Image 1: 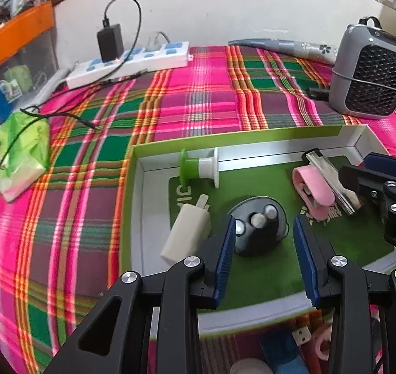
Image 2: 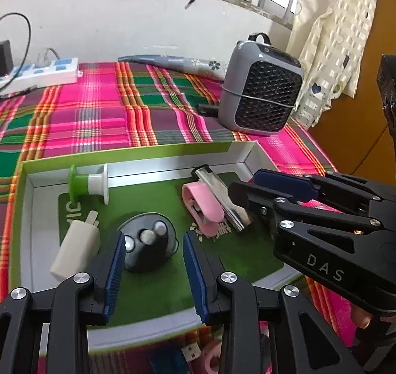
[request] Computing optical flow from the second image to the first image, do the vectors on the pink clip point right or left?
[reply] right
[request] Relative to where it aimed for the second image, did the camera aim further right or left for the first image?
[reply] left
